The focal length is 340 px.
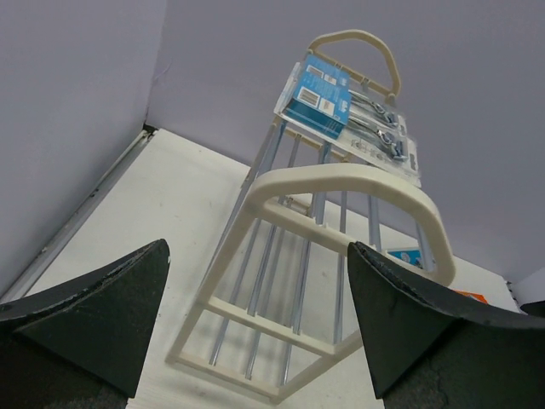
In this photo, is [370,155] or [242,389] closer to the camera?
[370,155]

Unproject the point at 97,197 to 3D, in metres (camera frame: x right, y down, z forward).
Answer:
(-0.345, -0.022, 0.664)

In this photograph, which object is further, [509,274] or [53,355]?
[509,274]

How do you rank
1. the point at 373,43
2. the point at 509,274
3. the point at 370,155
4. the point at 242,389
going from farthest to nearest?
1. the point at 509,274
2. the point at 373,43
3. the point at 242,389
4. the point at 370,155

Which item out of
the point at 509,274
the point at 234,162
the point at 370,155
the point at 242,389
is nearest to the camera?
the point at 370,155

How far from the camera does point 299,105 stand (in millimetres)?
374

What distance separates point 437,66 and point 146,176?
25.34 inches

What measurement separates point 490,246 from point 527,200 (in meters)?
0.18

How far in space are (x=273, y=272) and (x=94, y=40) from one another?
496 mm

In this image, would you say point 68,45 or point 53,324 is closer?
point 53,324

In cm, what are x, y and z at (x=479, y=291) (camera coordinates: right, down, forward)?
(58.2, 23.2, 92.2)

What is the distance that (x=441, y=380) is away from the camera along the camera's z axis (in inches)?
2.70

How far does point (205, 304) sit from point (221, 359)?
0.20m

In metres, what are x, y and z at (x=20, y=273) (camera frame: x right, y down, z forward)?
(-0.397, 0.103, 0.524)

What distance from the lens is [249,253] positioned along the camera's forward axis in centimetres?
68.8

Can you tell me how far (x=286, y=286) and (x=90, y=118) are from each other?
468 mm

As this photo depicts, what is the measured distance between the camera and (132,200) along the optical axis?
66.6 cm

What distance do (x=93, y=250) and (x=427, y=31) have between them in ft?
2.38

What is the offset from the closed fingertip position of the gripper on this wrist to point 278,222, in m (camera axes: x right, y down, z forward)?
(0.011, -0.005, 0.122)

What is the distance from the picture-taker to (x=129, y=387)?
0.356ft

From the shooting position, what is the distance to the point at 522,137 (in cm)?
73.5

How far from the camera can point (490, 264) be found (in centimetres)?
100.5

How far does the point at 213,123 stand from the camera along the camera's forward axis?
825 millimetres

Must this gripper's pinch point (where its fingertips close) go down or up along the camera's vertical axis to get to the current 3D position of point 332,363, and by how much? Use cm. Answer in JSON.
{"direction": "down", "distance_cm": 16.9}

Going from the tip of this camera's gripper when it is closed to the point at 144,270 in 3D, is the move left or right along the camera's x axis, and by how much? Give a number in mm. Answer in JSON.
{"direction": "left", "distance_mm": 40}

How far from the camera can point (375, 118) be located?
1.518ft

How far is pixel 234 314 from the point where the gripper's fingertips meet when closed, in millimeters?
248
